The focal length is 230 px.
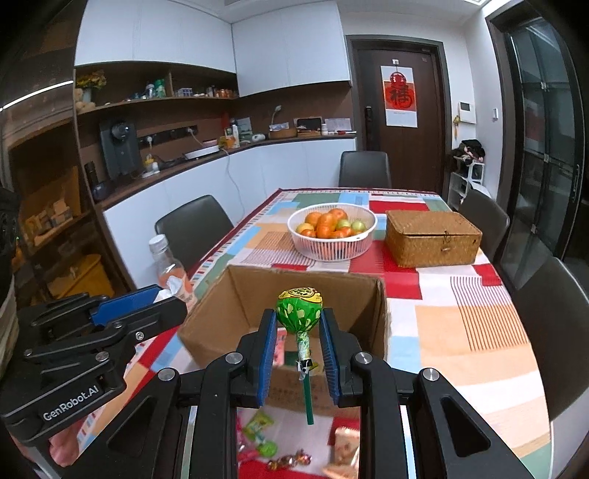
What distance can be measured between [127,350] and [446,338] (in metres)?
0.449

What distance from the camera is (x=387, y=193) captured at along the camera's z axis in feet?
3.389

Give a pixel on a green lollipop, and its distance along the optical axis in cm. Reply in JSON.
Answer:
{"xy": [299, 308], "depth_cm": 11.0}

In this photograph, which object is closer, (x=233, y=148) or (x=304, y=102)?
(x=233, y=148)

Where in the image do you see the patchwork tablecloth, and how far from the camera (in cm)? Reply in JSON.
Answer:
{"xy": [460, 313], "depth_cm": 37.0}

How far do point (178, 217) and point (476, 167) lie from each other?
7.476 ft

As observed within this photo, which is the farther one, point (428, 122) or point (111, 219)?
point (428, 122)

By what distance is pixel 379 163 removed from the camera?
154.2 cm

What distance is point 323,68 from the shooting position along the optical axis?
1.401 metres

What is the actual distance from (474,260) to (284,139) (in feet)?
6.109

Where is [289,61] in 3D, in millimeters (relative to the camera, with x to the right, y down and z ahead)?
(-68, -1634, 1420)

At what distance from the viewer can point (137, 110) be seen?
1015mm

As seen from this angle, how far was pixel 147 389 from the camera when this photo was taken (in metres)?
0.054

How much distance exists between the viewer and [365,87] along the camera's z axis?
69.42 inches

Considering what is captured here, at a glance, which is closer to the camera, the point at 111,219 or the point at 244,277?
the point at 244,277

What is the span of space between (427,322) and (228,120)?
8.171 ft

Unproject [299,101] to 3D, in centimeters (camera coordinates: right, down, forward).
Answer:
(1.5, -148.4, 185.7)

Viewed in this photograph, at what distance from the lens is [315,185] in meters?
2.019

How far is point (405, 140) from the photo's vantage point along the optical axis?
1952 mm
